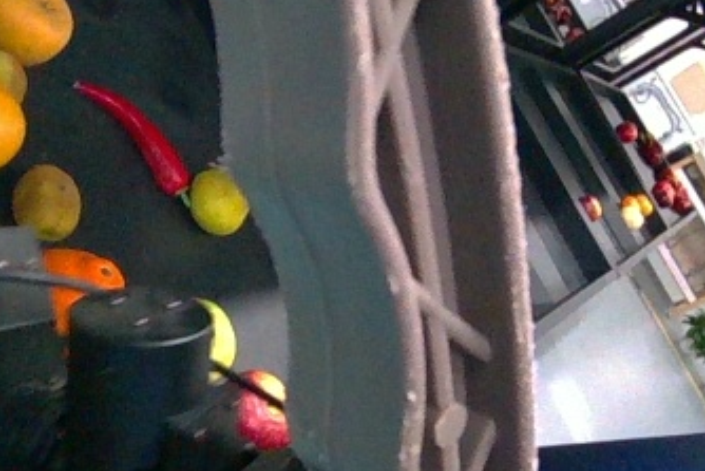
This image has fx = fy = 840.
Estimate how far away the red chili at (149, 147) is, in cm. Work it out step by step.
Real size ≈ 14.3 cm
Edge pixels: (95, 84), (187, 190)
Apparent size = √((187 - 95)² + (190 - 84)²) = 140 px
Depth = focal length × real size / apparent size = 840 × 14.3 / 140 = 85.8 cm
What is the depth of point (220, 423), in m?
0.32
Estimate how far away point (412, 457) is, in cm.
6.1
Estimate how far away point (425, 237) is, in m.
0.06
